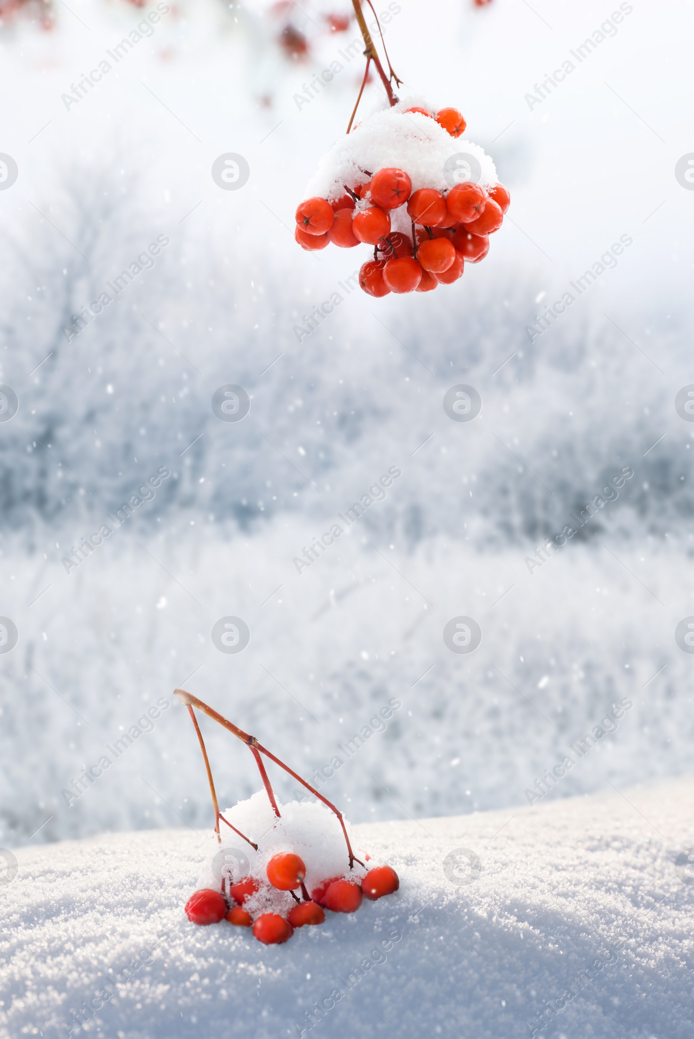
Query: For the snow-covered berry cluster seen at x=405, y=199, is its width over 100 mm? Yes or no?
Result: No
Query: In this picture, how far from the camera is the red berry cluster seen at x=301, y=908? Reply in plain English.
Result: That's 204 mm.
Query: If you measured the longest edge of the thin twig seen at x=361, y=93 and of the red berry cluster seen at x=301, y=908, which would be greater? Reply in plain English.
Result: The red berry cluster is bigger.
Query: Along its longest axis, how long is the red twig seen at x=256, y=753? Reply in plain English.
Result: close to 58 mm
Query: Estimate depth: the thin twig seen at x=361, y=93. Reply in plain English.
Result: It's about 176 mm away.
